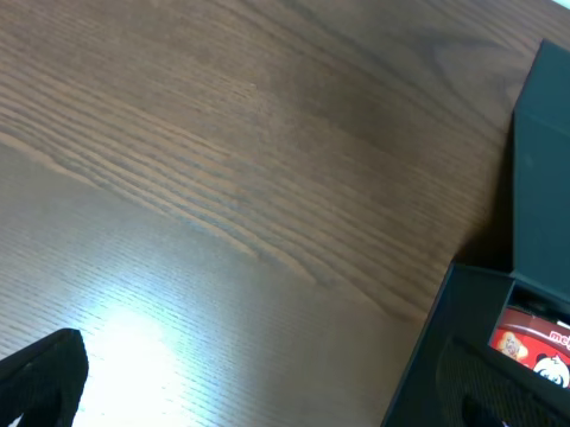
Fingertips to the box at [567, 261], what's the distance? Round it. 33cm
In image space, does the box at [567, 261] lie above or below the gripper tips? above
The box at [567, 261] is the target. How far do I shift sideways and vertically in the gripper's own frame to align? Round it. 25cm to the right, 10cm down
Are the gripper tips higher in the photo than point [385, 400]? yes
